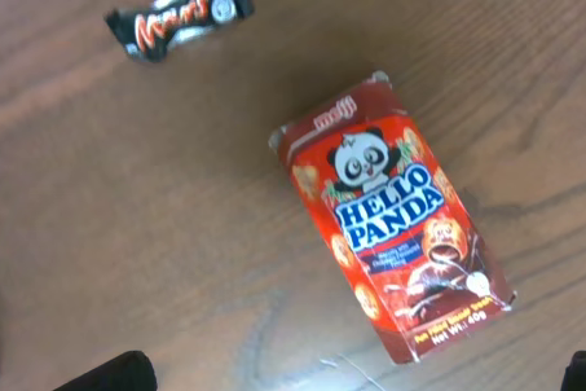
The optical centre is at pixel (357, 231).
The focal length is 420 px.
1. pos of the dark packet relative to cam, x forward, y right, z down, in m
[0.249, -0.120, -0.121]
